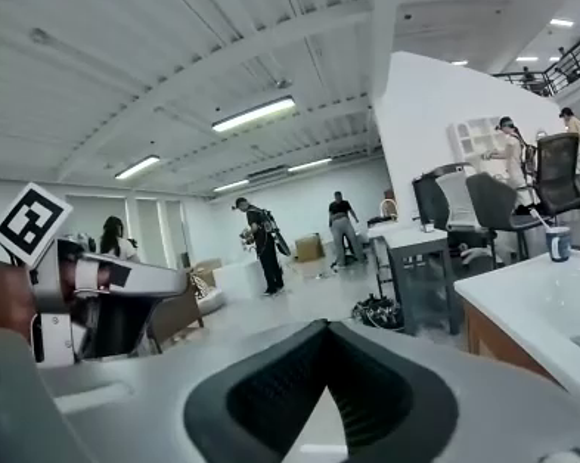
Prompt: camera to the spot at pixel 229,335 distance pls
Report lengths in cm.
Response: 243.4

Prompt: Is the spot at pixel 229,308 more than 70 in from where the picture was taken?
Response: yes

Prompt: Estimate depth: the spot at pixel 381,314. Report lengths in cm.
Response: 173.8

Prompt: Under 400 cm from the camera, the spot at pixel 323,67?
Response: yes

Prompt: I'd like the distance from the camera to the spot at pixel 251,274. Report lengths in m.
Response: 3.723

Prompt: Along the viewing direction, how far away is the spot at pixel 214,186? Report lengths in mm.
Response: 4786

